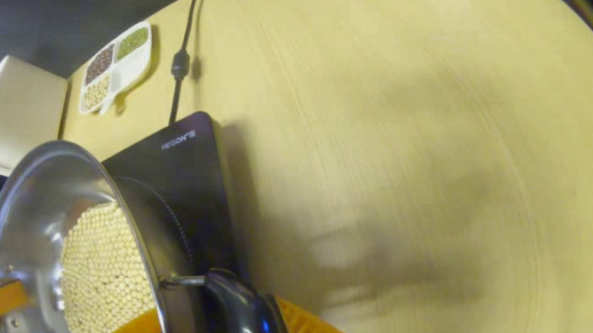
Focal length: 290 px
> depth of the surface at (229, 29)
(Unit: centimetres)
28.3 cm
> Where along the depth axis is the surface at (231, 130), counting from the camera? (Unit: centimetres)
23.3 cm
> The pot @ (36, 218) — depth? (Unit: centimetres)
16.7 cm
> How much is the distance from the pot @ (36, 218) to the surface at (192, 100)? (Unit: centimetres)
19.8 cm
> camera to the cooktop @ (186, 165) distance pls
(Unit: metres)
0.178 m
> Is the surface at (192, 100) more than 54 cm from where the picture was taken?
Nope
